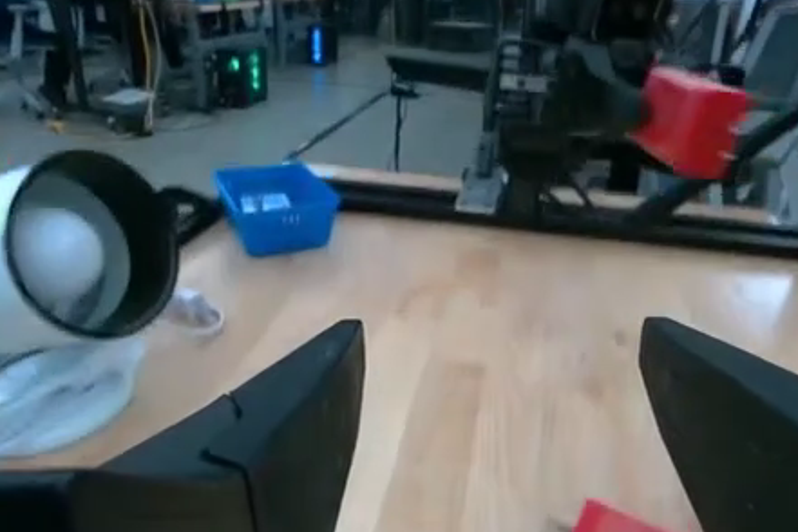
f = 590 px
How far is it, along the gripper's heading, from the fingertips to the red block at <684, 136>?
around 21.9 centimeters
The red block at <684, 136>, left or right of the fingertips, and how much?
right by 11.8 centimeters
